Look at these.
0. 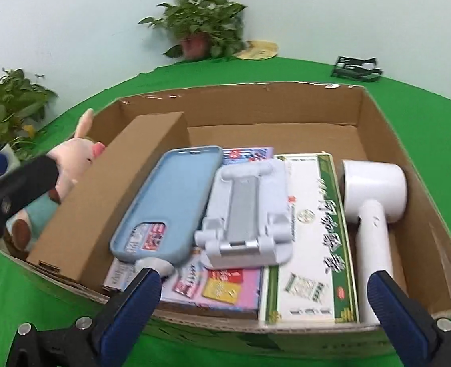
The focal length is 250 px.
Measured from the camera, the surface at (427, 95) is 521 mm away.
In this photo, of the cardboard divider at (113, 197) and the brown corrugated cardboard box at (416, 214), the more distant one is the cardboard divider.
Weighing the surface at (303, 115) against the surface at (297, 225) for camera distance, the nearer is the surface at (297, 225).
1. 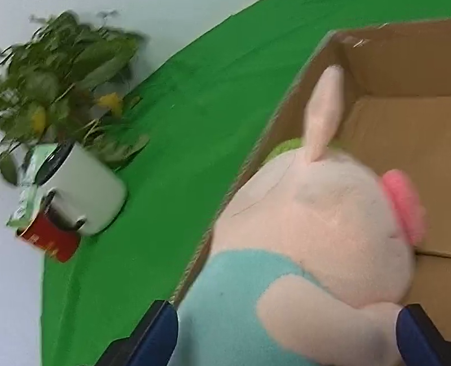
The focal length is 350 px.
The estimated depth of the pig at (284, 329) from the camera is 107 mm.
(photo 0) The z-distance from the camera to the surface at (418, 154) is 303 mm.
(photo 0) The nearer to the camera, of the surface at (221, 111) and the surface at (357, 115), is the surface at (357, 115).
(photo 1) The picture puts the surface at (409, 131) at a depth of 254 mm.
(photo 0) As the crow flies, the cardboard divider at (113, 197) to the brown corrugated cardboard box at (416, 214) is 258 mm.
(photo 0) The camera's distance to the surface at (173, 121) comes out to 318 mm.
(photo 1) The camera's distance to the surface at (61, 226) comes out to 419 mm.
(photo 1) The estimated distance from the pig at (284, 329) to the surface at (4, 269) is 1166 mm.
